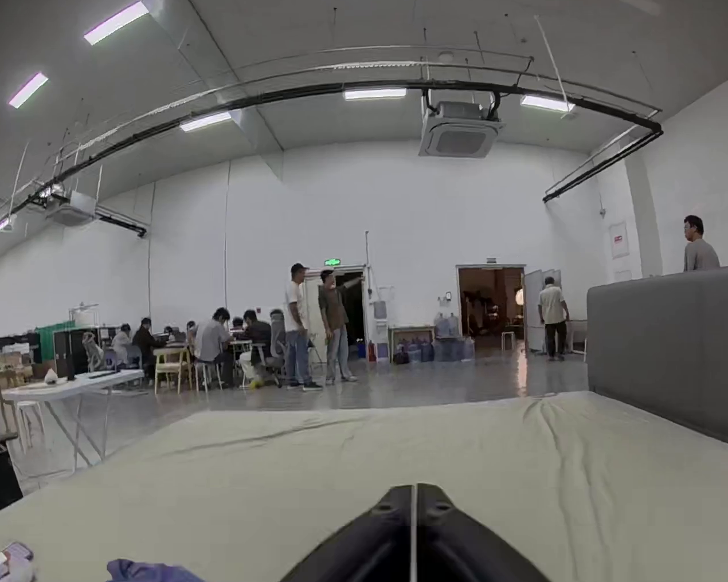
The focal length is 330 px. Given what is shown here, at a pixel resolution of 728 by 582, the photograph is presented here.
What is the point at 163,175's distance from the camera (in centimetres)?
789.2

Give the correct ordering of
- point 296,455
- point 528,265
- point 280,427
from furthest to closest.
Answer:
point 528,265, point 280,427, point 296,455

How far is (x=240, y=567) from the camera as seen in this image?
384mm

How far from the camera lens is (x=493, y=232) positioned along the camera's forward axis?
283.51 inches

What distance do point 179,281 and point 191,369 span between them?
3.648m

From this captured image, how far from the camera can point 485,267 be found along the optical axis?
717.9cm

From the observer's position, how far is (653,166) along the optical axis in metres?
5.512

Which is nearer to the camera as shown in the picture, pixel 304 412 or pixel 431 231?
pixel 304 412

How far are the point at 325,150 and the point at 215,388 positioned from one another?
19.460 feet

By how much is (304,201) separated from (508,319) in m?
5.763

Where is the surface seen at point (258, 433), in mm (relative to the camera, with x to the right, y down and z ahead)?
(-402, 507, 1090)

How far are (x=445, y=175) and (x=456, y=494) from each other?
7775mm

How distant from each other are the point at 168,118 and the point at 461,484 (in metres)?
7.525

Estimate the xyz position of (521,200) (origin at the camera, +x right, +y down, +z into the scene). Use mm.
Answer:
(3750, -2345, 7210)

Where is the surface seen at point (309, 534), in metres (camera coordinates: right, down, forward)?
(-0.118, 0.441, 0.486)

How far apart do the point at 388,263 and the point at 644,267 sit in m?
5.971

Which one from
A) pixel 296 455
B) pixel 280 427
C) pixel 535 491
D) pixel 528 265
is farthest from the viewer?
pixel 528 265

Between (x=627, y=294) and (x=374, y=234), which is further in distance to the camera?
(x=374, y=234)

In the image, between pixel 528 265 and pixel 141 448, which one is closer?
pixel 141 448

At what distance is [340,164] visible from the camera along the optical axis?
766.2cm

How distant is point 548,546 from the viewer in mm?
352

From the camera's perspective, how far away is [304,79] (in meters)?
5.163

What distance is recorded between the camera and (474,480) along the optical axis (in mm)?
628
